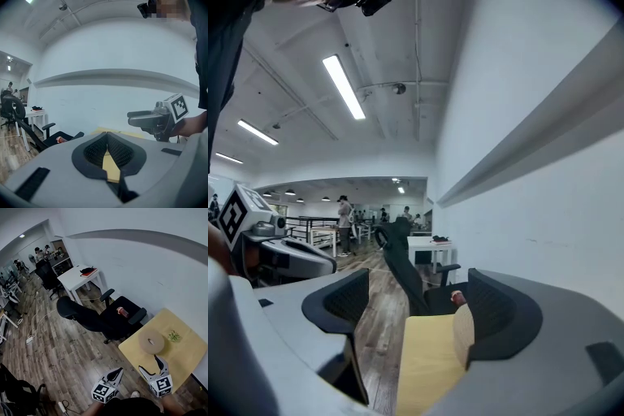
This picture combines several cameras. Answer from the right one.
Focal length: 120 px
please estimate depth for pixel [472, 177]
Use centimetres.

Roughly 102.8 centimetres.

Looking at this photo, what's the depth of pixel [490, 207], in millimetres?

Roughly 874 millimetres.

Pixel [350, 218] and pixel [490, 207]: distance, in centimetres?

Roughly 317.9 centimetres.

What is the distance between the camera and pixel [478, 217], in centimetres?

Roughly 105.8 centimetres.

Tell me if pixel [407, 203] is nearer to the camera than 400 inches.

Yes.

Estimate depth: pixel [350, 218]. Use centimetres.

Roughly 305.0 centimetres.

